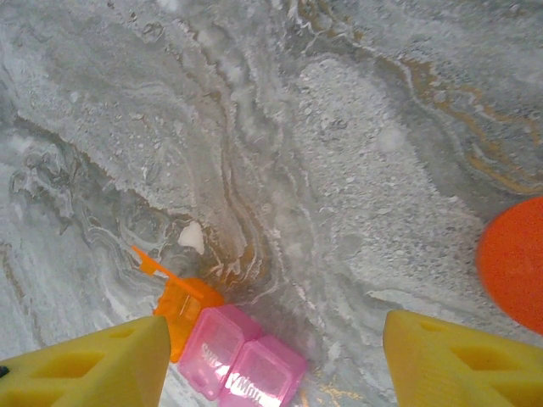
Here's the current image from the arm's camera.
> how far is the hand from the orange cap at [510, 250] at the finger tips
~3.6 in
